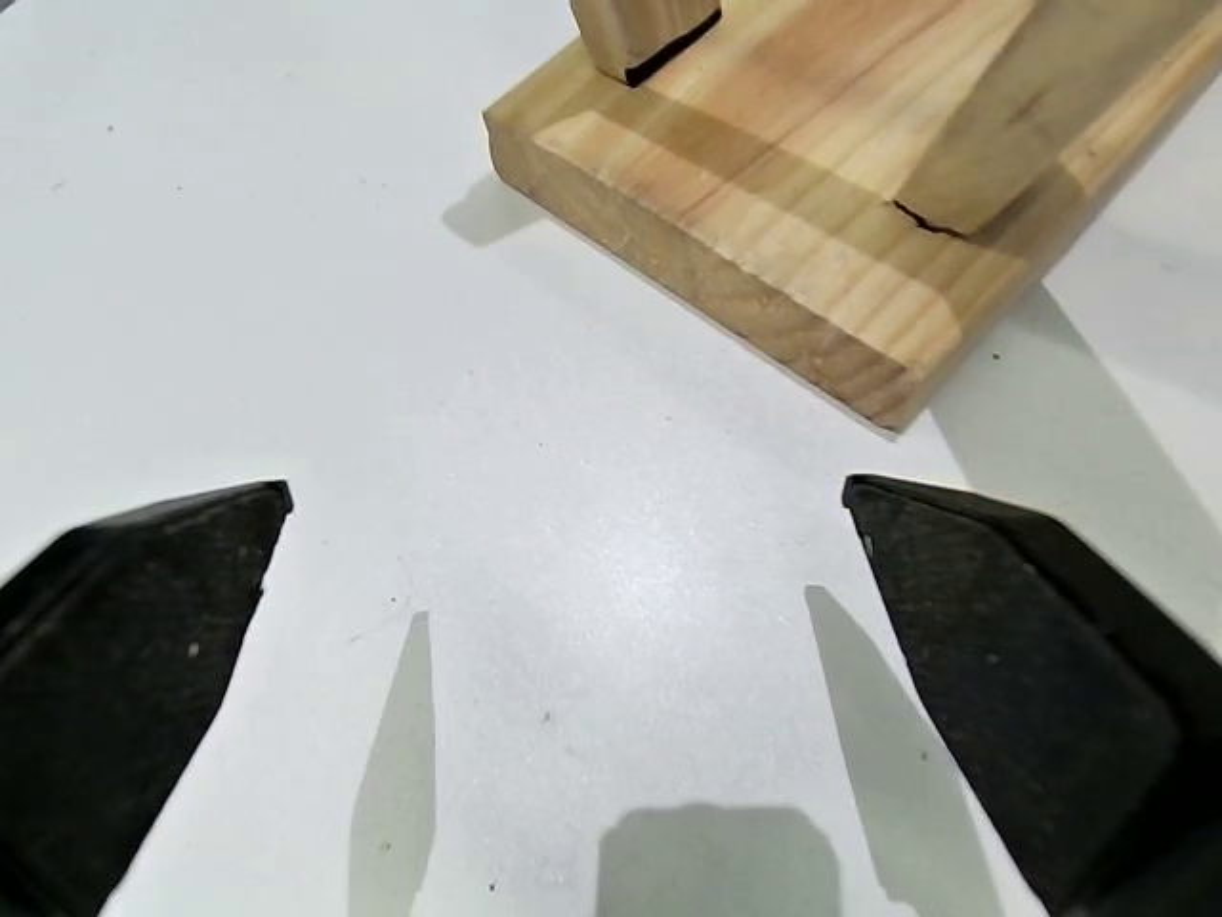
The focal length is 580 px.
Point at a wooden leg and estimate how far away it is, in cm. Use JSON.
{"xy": [1079, 52], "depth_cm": 9.2}
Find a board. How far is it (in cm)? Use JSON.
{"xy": [739, 176], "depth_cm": 14.9}
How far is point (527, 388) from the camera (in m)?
0.158
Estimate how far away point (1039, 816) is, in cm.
6.0
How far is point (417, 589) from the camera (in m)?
0.141
